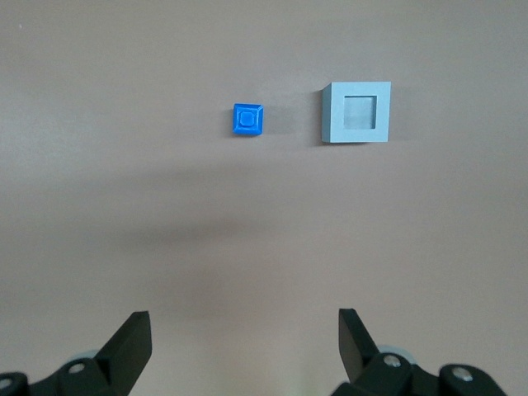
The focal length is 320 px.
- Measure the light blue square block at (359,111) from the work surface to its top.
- 7.8 centimeters.
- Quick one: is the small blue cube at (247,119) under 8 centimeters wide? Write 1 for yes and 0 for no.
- 1
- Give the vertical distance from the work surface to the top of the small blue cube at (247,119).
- 7.0 centimeters.
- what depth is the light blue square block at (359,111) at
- 49.5 centimeters.
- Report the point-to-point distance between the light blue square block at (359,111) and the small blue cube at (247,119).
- 17.4 centimeters.
